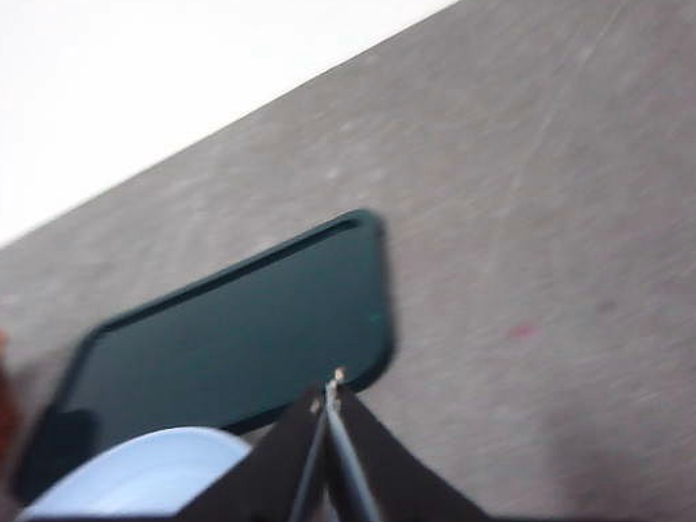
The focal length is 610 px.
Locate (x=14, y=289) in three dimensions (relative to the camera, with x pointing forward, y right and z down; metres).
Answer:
(0.677, -0.377, 0.032)

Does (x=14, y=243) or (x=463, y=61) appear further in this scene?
(x=14, y=243)

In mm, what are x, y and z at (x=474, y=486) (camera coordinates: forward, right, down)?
(234, 49, 87)

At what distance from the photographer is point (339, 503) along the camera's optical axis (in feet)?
0.351

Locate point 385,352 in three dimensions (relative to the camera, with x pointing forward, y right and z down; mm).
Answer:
(306, 19, 46)

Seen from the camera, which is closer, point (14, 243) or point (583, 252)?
point (583, 252)

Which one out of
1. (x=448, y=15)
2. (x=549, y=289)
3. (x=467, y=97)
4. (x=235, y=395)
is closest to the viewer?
(x=549, y=289)

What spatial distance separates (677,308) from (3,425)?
16.35 inches

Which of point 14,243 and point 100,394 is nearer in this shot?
point 100,394

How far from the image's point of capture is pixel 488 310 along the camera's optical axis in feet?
0.988

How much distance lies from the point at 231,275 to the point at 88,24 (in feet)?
1.402

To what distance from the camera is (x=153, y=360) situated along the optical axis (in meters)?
0.402

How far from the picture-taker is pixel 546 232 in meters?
0.324

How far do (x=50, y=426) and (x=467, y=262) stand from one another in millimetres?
297

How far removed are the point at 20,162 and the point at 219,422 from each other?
2.012ft

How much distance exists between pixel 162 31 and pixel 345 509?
70.1 centimetres

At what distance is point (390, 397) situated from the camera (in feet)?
0.947

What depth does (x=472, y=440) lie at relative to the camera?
249 millimetres

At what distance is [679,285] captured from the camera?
0.854 ft

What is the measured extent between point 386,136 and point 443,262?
192mm

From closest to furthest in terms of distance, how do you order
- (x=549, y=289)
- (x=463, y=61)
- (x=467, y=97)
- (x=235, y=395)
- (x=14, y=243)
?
(x=549, y=289), (x=235, y=395), (x=467, y=97), (x=463, y=61), (x=14, y=243)

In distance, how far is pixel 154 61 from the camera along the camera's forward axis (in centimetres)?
71.5

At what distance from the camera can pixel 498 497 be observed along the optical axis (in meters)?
0.226
